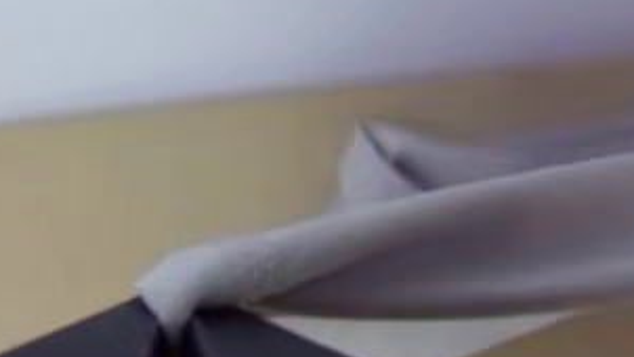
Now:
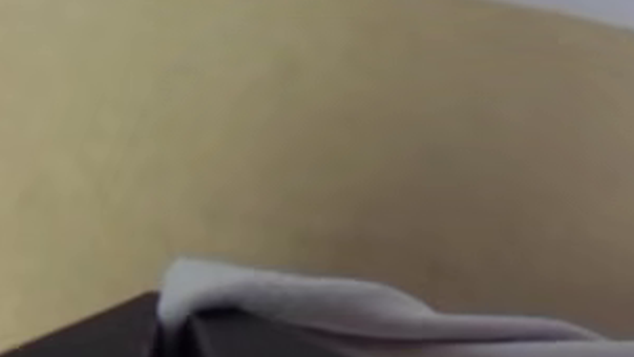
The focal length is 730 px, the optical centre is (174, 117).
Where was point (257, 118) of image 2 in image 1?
[180, 205]
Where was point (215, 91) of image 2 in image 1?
[157, 195]
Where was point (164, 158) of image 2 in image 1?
[136, 235]
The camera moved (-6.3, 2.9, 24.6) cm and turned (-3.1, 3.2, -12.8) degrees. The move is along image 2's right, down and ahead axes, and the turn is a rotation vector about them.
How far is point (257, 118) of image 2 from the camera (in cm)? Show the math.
Same point in image 1: (180, 205)
Lens distortion: small
Without the rotation = (180, 205) rotated by (3.1, -3.2, 12.8) degrees = (124, 160)
Parallax in x = 124 − 257 = -133 px
Pixels from centre = 124 − 174 = -50 px
Depth = (focal length × move right − pixels from centre × move ahead) ÷ parallax = (730 × (-6.3) − (-50) × 24.6) ÷ (-133) = (-4599 − (-1230)) ÷ (-133) = -3369 ÷ (-133) = 25.3 cm
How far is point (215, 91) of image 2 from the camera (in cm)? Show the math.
Same point in image 1: (157, 195)
Lens distortion: small
Without the rotation = (157, 195) rotated by (3.1, -3.2, 12.8) degrees = (104, 146)
Parallax in x = 104 − 215 = -111 px
Pixels from centre = 104 − 174 = -70 px
Depth = (focal length × move right − pixels from centre × move ahead) ÷ parallax = (730 × (-6.3) − (-70) × 24.6) ÷ (-111) = (-4599 − (-1722)) ÷ (-111) = -2877 ÷ (-111) = 25.9 cm
